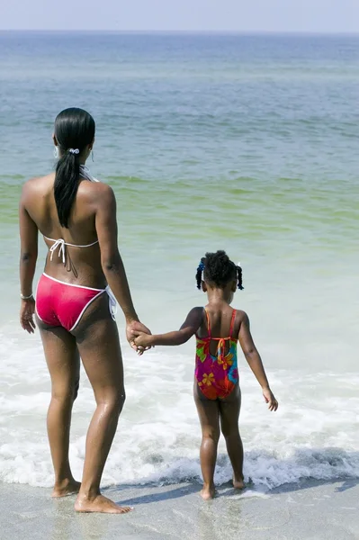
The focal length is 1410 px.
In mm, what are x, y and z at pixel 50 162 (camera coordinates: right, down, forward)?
(-2490, -2081, 27308)

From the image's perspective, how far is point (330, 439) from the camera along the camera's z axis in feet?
26.1

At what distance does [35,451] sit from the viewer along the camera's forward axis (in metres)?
7.64

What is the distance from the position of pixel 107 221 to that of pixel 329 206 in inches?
587

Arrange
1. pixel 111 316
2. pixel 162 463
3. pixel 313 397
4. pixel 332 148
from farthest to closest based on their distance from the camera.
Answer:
pixel 332 148, pixel 313 397, pixel 162 463, pixel 111 316

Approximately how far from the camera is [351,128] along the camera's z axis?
3639cm

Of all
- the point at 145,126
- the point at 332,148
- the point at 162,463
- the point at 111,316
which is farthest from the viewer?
the point at 145,126

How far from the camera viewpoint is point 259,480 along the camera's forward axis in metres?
7.00

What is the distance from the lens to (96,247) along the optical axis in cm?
605

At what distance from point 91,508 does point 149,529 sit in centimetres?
31

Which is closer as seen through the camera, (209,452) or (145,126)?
(209,452)

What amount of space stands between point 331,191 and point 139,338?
55.0ft

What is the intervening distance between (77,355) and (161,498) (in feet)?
2.78

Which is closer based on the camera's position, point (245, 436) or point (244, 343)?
point (244, 343)

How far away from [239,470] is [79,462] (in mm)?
997

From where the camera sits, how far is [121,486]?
697 cm

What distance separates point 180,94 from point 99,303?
49345mm

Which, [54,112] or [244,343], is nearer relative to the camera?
[244,343]

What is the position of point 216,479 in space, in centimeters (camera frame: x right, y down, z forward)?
(18, 103, 698)

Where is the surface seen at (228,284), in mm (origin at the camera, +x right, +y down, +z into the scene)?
(230, 69, 6567)

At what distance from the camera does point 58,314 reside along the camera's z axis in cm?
609

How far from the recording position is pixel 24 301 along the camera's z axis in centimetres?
656

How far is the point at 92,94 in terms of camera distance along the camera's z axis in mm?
54879
